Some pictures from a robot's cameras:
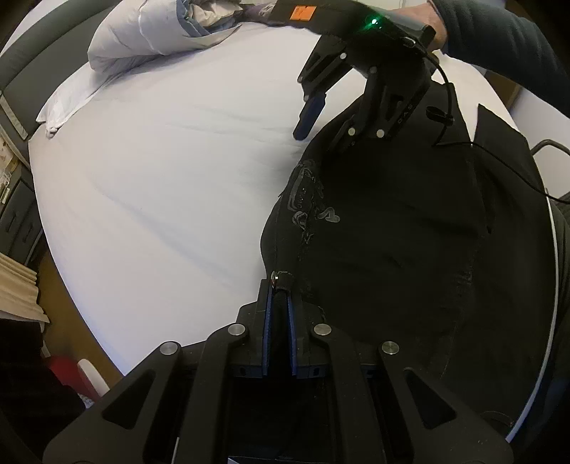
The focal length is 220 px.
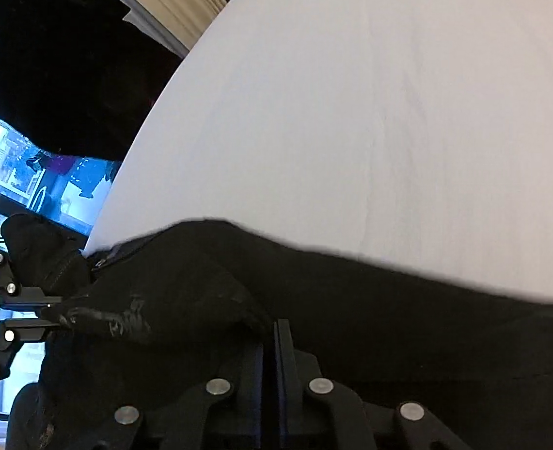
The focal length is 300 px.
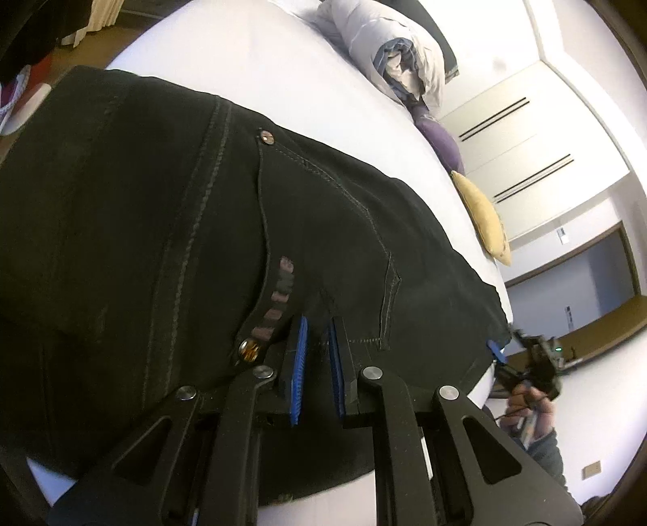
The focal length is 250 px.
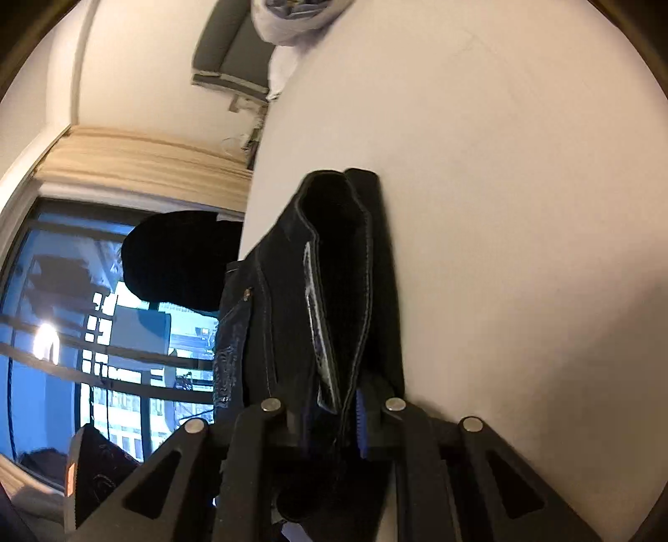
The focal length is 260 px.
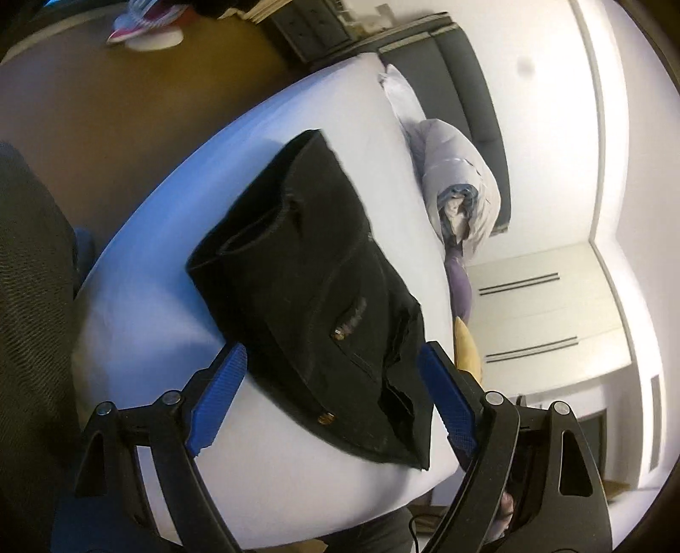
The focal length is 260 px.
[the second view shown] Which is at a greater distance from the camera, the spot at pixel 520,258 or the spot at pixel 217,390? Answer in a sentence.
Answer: The spot at pixel 520,258, it's more distant.
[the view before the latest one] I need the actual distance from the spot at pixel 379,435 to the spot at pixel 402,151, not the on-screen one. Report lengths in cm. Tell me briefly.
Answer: Close to 16 cm.
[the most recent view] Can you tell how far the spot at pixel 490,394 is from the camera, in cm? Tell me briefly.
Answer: About 8 cm.
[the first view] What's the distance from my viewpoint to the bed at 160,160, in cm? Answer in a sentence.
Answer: The bed at 160,160 sits about 29 cm away.
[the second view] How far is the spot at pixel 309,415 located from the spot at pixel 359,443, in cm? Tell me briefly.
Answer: roughly 2 cm
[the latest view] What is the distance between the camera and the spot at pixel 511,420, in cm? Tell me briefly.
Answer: Maybe 6 cm.
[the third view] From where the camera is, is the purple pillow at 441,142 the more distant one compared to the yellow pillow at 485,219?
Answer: yes
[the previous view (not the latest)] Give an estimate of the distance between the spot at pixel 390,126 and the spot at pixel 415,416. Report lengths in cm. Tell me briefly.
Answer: ~19 cm
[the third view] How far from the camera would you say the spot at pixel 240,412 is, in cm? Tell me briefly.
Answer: 6 cm, roughly.
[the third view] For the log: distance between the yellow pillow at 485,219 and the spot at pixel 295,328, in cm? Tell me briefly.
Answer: About 92 cm, straight-line.
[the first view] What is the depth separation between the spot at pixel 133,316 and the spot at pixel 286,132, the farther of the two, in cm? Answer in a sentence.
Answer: The gap is 11 cm.
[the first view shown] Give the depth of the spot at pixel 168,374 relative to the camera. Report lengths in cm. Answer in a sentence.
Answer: I'd estimate 6 cm.
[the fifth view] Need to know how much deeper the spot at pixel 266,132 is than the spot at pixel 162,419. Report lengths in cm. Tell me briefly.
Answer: by 15 cm
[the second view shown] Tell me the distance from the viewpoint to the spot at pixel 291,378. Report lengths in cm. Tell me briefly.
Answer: About 8 cm from the camera.
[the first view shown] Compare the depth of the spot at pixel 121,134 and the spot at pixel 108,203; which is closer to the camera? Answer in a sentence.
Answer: The spot at pixel 108,203 is closest.
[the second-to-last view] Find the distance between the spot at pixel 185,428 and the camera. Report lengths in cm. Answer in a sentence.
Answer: I'd say 6 cm.
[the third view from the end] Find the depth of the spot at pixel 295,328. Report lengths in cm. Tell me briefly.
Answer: Maybe 11 cm.
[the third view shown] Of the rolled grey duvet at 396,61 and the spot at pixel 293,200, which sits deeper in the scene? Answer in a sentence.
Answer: My answer is the rolled grey duvet at 396,61.
